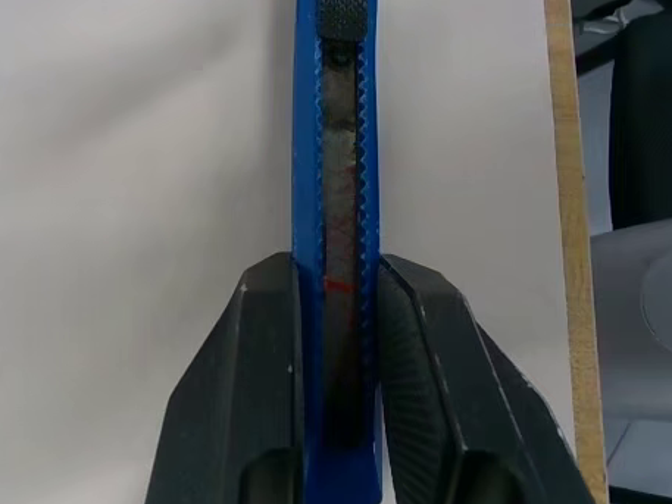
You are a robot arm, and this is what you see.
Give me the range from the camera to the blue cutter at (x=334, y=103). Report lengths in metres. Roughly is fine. 0.10 metres.
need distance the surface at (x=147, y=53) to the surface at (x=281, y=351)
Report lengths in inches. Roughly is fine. 3 inches.
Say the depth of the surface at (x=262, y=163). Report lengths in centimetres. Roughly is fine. 11 centimetres.
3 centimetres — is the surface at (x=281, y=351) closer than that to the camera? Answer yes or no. No.
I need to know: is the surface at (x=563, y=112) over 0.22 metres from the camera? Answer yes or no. No.
